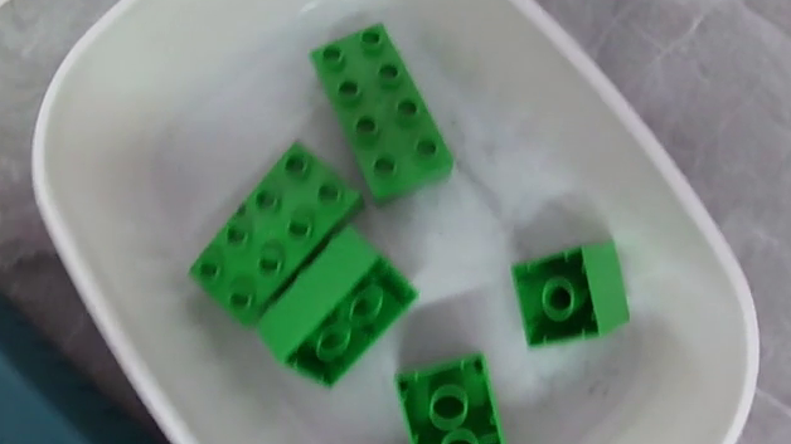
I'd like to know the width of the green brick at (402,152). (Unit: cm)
3.0

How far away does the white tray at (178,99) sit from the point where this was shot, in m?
0.210

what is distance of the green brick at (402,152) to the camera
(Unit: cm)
18.5

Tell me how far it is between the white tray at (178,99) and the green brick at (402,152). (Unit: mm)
99

